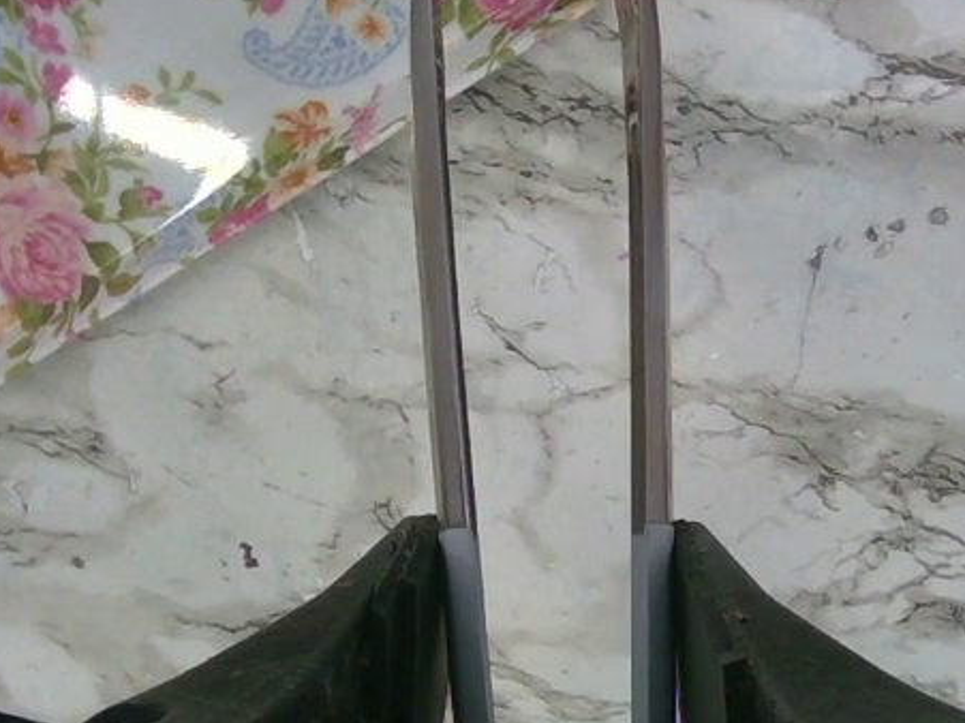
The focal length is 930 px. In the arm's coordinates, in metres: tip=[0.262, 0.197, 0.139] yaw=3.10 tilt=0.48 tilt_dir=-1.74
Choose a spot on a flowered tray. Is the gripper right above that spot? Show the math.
Flowered tray: pixel (69, 114)
Spot straight below the gripper: (547, 316)
Error right in the picture ~ -0.120 m
Error up in the picture ~ 0.058 m
Picture right, in the arm's axes = (cos(yaw), sin(yaw)) = (cos(3.10), sin(3.10)) = (-0.999, 0.042)
Picture up, in the arm's axes = (-sin(yaw), cos(yaw)) = (-0.042, -0.999)
Move = error right * picture right + error up * picture up = -0.120 * (-0.999, 0.042) + 0.058 * (-0.042, -0.999) = (0.117, -0.063) m
Goal = tip + move = (0.262, 0.197) + (0.117, -0.063) = (0.379, 0.134) m
Distance to move = sqrt(0.117**2 + (-0.063)**2) = 0.133 m
Lined up (within 0.02 m)? 0.133 >= 0.02, so no
